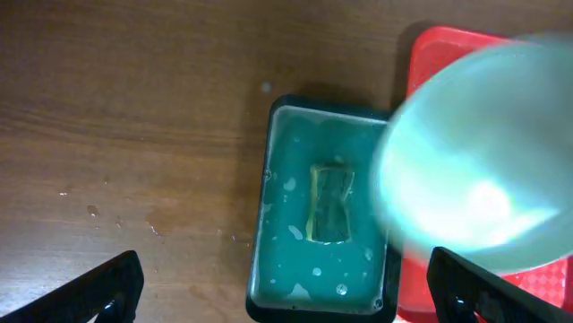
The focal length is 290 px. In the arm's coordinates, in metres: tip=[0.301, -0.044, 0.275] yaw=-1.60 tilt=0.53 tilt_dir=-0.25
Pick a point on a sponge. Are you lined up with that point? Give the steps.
Sponge: at (330, 205)
Spot straight below the gripper: (259, 202)
Gap right in the picture ≈ 0.090 m
Gap up in the picture ≈ -0.003 m
Picture right, in the arm's axes = (cos(yaw), sin(yaw)) = (cos(-1.60), sin(-1.60)) = (-0.029, -1.000)
Picture up, in the arm's axes = (-sin(yaw), cos(yaw)) = (1.000, -0.029)
Move = gap right * picture right + gap up * picture up = 0.090 * (-0.029, -1.000) + (-0.003) * (1.000, -0.029) = (-0.006, -0.090) m
New position = tip + move = (0.301, -0.044) + (-0.006, -0.090) = (0.295, -0.134) m
Length of the move = sqrt((-0.006)^2 + (-0.090)^2) = 0.090 m
Lined up (within 0.02 m)? 0.090 >= 0.02, so no
